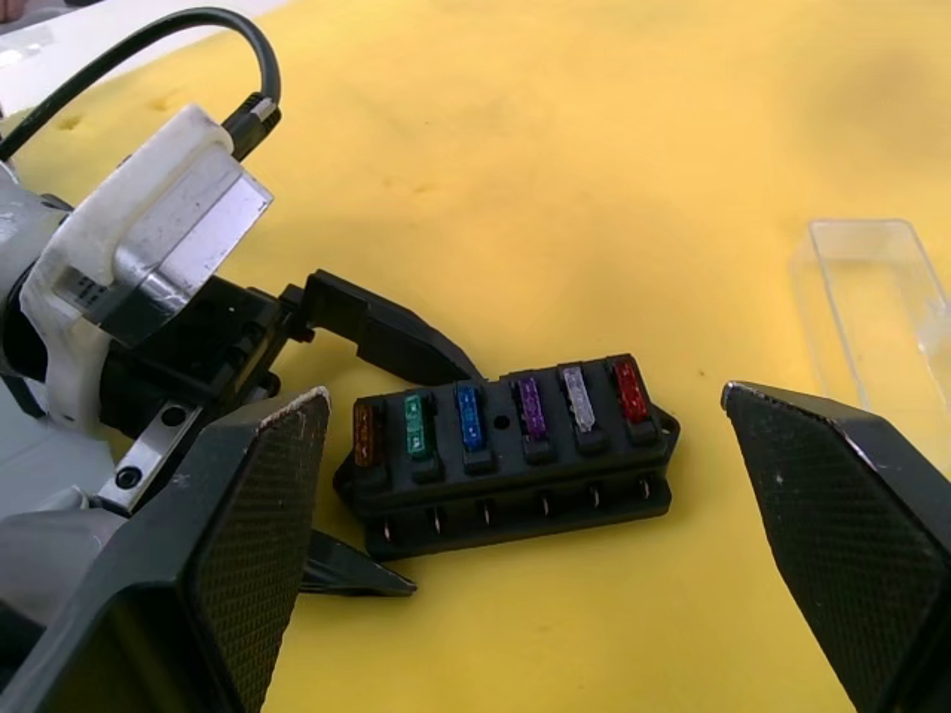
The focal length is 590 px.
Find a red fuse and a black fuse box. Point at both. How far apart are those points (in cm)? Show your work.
Red fuse: at (632, 397), depth ≈ 17.2 cm
Black fuse box: at (540, 452), depth ≈ 16.4 cm
Difference in the image plane ≈ 3.2 cm
Depth difference = 17.2 - 16.4 = 0.8 cm
Distance = √(difference in the image plane² + depth difference²) = √(3.2² + 0.8²) = 3.3 cm
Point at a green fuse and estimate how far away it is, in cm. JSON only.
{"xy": [418, 444], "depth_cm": 16.9}
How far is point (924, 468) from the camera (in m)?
0.07
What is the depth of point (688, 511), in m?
0.18
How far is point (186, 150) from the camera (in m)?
0.13
